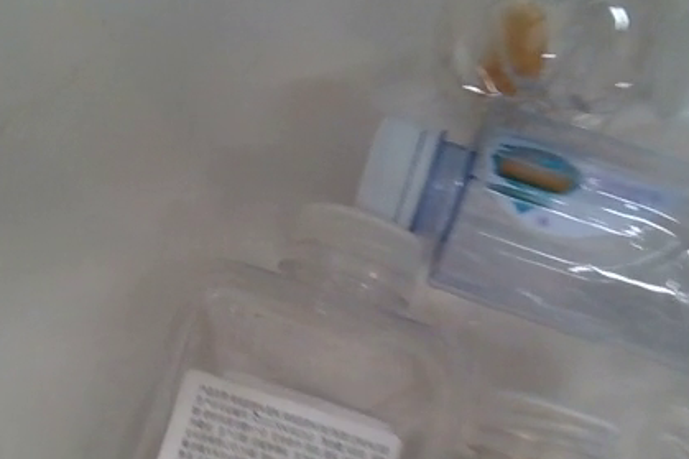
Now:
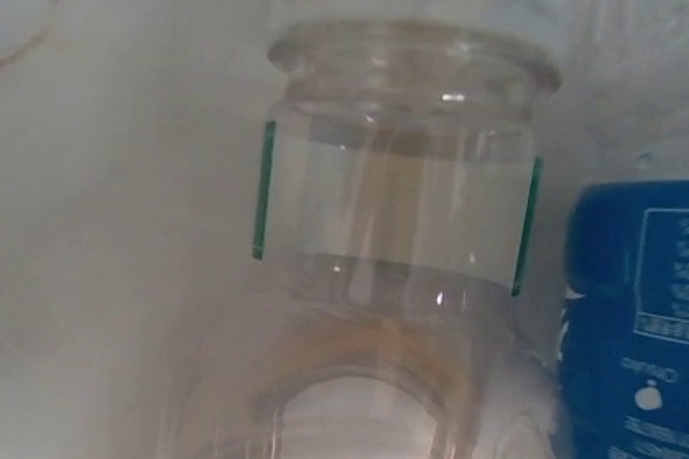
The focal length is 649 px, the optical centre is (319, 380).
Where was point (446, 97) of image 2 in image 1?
out of view
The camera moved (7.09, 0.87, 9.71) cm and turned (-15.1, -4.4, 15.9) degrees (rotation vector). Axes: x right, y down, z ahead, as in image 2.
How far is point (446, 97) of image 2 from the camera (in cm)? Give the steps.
In image 1: out of view, so can't triangulate
Estimated depth ≈ 11.7 cm
